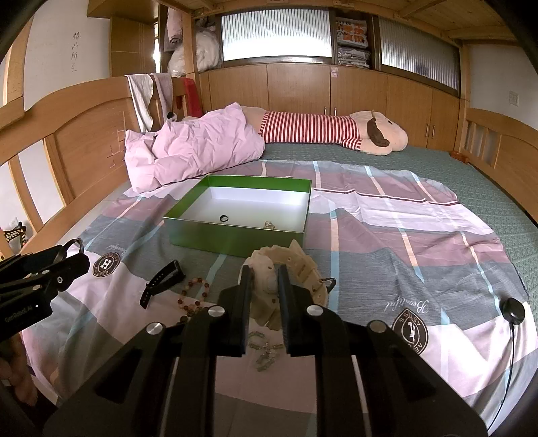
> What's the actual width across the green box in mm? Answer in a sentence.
Width-wise, the green box comes in at 305 mm.
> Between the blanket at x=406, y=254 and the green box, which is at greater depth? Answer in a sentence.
For the blanket at x=406, y=254 versus the green box, the deeper object is the green box.
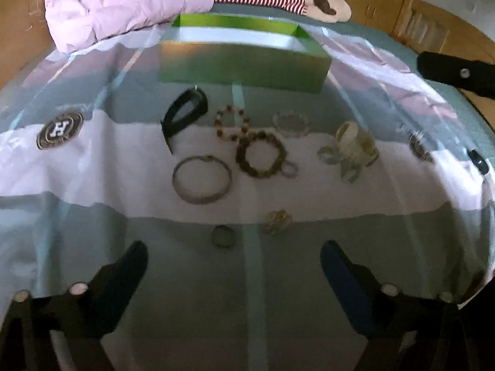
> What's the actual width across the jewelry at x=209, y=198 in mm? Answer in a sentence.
Width-wise, the jewelry at x=209, y=198 comes in at 61 mm.
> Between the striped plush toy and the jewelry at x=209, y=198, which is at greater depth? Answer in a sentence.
For the striped plush toy versus the jewelry at x=209, y=198, the deeper object is the striped plush toy.
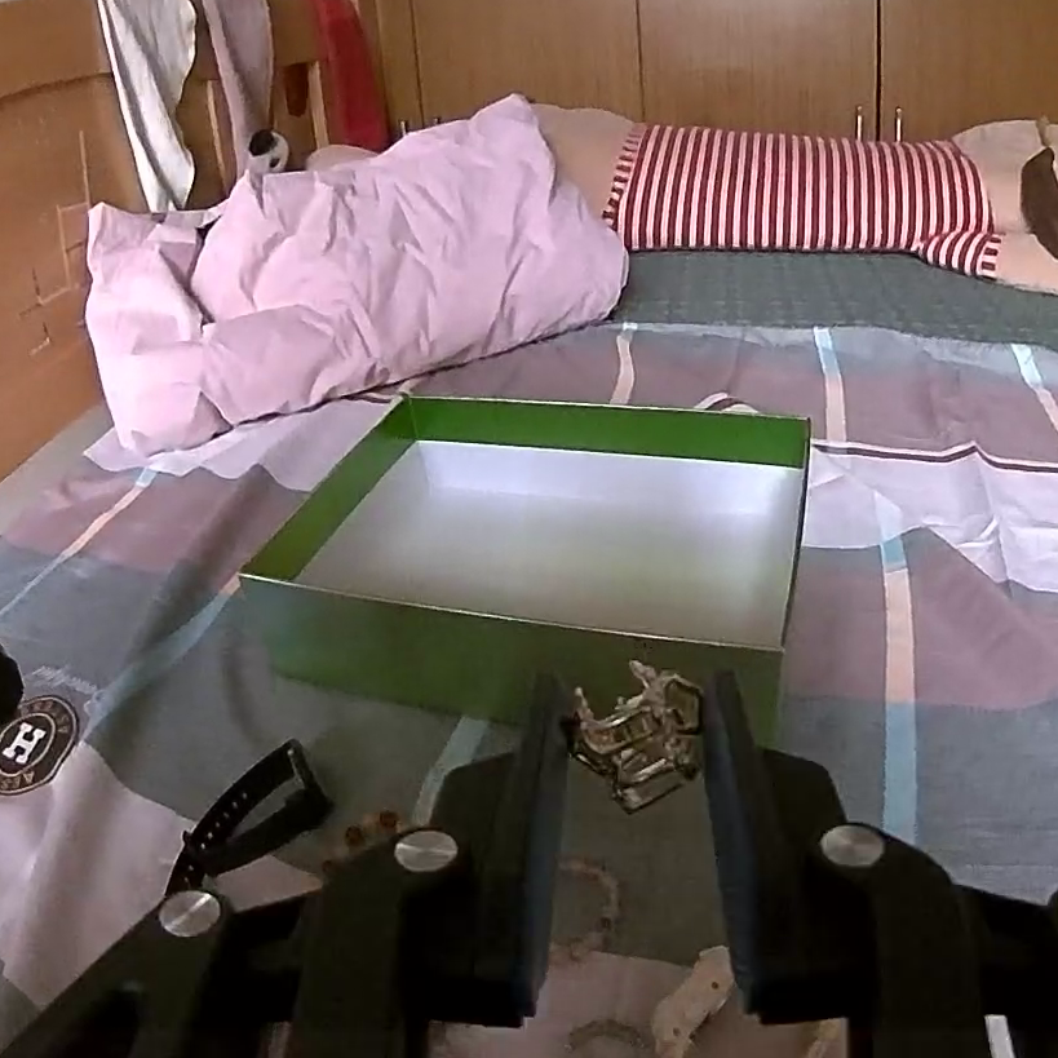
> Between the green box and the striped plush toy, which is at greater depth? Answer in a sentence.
For the green box versus the striped plush toy, the deeper object is the striped plush toy.
